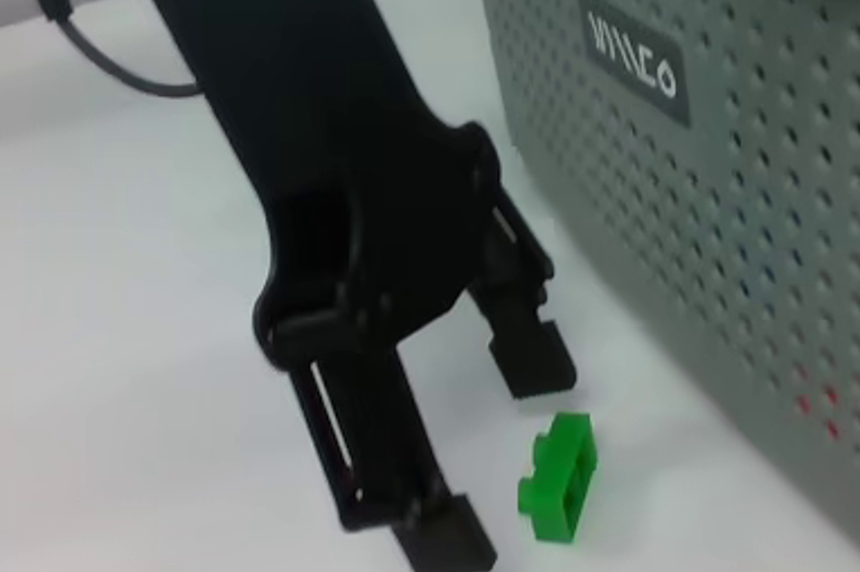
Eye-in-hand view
Seen from the camera, of the perforated grey-green storage bin seen at 852,192 and the small green block seen at 557,476 the further one is the small green block.
Straight-line distance, the perforated grey-green storage bin seen at 852,192 to the small green block seen at 557,476: 0.12 m.
Measured along its longest side, the small green block seen at 557,476 is about 0.03 m.
